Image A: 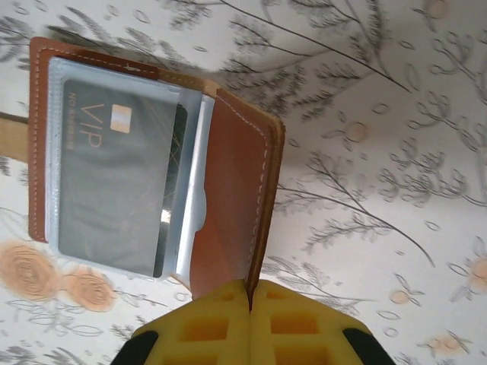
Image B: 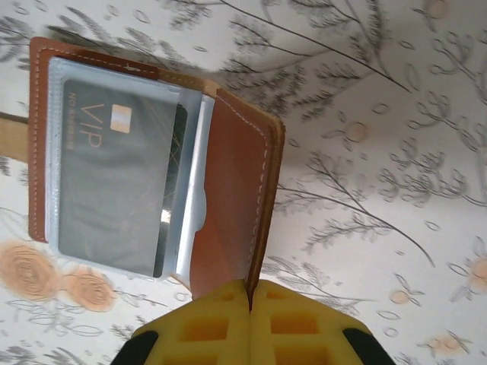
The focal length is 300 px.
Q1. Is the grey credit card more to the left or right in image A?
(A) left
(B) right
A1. A

